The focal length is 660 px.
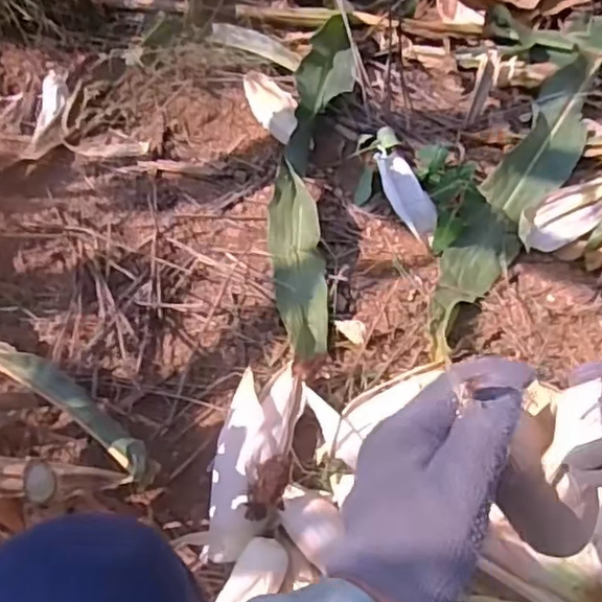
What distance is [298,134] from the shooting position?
966 millimetres

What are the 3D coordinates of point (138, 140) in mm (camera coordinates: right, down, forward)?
(-259, -256, 1056)

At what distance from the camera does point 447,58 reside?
3.901 ft

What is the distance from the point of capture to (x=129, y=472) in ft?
1.983

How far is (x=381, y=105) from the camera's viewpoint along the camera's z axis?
1059 mm

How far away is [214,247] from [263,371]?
0.695ft

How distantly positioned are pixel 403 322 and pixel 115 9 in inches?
30.56

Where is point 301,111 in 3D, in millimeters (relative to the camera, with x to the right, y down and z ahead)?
(1, -285, 989)

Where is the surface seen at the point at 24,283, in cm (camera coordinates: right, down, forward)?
(-36.9, -2.3, 88.7)

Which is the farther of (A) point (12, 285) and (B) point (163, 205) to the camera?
(B) point (163, 205)

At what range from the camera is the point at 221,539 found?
70.2cm

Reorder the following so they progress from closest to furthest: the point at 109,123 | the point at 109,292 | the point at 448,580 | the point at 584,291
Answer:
the point at 448,580 < the point at 109,292 < the point at 584,291 < the point at 109,123

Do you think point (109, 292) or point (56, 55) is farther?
point (56, 55)

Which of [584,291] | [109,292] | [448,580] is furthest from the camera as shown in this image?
[584,291]

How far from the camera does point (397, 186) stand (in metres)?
0.979

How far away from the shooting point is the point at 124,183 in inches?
39.74

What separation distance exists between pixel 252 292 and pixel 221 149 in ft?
0.940

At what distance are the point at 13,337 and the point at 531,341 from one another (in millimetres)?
664

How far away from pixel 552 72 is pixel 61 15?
82.5cm

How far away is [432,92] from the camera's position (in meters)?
1.190

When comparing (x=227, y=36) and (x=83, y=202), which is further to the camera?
(x=227, y=36)

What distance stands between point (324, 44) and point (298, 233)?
0.382 meters

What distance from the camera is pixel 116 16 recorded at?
1.174 meters
